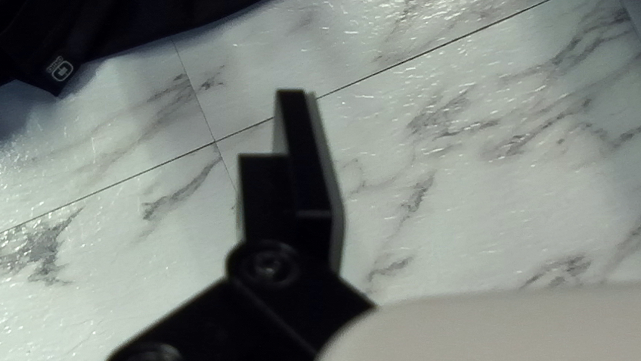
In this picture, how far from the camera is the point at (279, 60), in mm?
That's 580 mm.
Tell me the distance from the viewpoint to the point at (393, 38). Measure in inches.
Estimated at 23.1 in.
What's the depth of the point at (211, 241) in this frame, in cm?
57.3 cm.
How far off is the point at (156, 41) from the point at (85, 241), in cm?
About 15.6 cm.
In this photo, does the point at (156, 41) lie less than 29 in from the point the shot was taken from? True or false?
True.
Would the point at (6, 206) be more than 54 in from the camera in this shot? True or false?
False.
